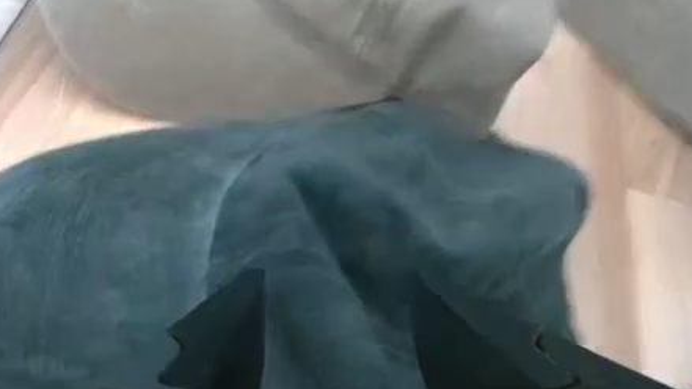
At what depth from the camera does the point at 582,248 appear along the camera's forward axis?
223mm

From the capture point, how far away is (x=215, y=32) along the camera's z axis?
0.202 m

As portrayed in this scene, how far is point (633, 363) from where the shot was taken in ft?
0.661

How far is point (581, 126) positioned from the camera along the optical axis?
260 mm

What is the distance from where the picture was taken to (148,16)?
201 millimetres

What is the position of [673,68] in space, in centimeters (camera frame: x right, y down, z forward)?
(15.7, -6.1, 26.2)

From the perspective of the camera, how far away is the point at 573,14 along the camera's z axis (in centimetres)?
29.0

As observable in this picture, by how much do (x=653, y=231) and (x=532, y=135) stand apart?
6.6 centimetres

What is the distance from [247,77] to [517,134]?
129 millimetres

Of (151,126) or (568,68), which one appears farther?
(568,68)

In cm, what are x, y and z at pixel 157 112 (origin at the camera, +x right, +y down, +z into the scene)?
(-8.2, -3.6, 21.3)

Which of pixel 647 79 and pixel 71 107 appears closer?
pixel 71 107

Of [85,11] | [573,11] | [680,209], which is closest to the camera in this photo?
[85,11]

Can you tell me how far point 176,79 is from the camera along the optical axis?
0.684ft

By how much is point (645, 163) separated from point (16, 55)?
29.5cm

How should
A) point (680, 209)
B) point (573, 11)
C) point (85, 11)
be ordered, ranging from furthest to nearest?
point (573, 11) > point (680, 209) > point (85, 11)

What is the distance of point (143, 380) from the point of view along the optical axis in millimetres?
59

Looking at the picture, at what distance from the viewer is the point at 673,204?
24.7 centimetres

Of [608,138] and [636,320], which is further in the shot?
[608,138]

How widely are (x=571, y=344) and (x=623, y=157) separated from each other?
0.211 meters

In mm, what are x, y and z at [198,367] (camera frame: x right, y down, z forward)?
(-19, 22, 63)

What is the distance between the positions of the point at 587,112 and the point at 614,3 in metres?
0.060
